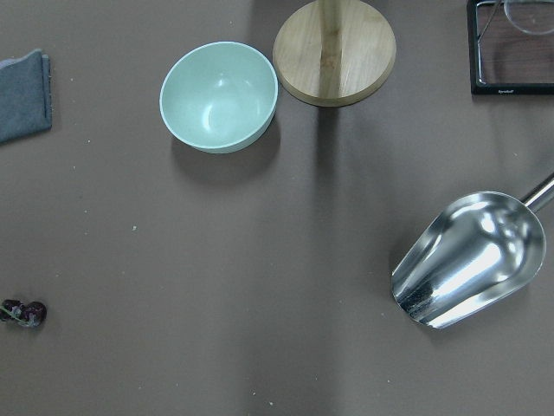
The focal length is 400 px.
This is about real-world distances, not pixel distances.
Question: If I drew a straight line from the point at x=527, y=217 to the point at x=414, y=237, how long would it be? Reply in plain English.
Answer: The 3D distance between the point at x=527, y=217 and the point at x=414, y=237 comes to 4.2 inches.

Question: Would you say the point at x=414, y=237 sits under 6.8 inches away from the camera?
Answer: No.

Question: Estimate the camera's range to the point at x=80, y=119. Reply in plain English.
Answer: The depth of the point at x=80, y=119 is 20.8 inches.

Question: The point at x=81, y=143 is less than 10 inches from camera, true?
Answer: No.

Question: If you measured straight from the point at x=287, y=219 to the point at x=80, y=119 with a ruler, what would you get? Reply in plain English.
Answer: The actual distance between the point at x=287, y=219 and the point at x=80, y=119 is close to 12.2 inches.

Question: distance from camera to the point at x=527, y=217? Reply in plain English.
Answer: Seen from the camera, the point at x=527, y=217 lies at a depth of 15.0 inches.

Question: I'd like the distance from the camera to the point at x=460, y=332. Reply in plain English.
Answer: In this image, the depth of the point at x=460, y=332 is roughly 15.6 inches.

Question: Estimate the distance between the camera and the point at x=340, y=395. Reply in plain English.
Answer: The point at x=340, y=395 sits 15.6 inches from the camera.

